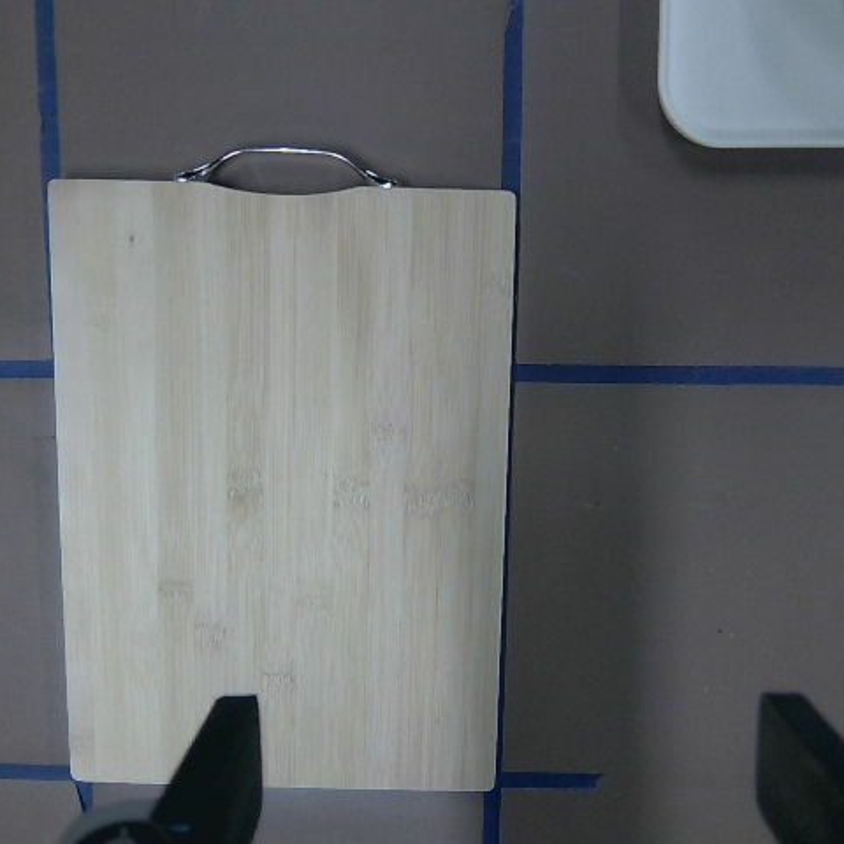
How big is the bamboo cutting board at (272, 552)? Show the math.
Actual size ~ 32.4 cm
Opposite edges: (266, 782), (282, 196)
Apparent size = sqrt((282 - 266)**2 + (782 - 196)**2) = 586 px
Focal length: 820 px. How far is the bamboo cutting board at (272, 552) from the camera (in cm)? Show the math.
Depth = focal length * actual size / apparent size = 820 * 32.4 / 586 = 45.3 cm
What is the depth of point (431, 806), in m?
0.48
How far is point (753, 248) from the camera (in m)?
0.43
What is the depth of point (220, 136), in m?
0.43
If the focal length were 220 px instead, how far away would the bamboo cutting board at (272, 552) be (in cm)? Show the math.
Depth = focal length * actual size / apparent size = 220 * 32.4 / 586 = 12.2 cm
